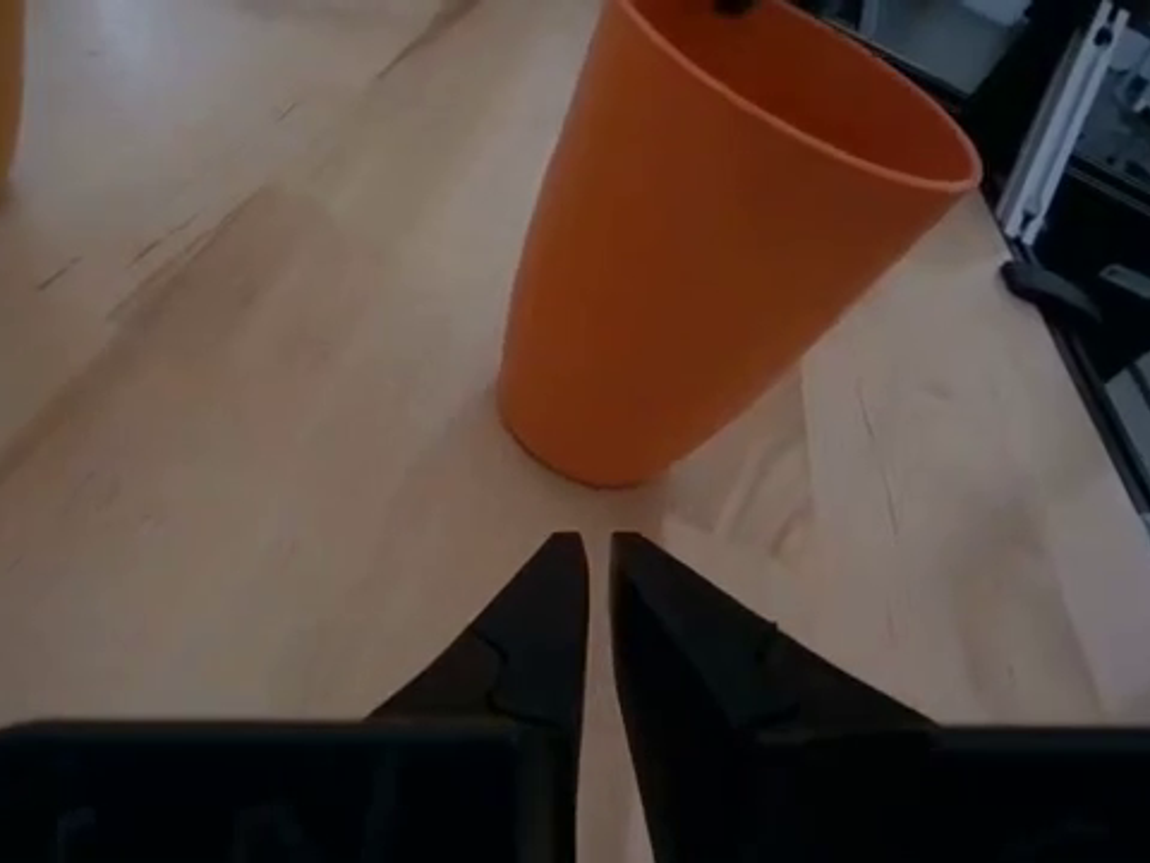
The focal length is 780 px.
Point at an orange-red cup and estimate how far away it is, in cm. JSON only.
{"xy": [758, 166], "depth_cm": 12.7}
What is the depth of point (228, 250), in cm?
21.1
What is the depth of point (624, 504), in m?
0.204
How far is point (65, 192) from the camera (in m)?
0.202
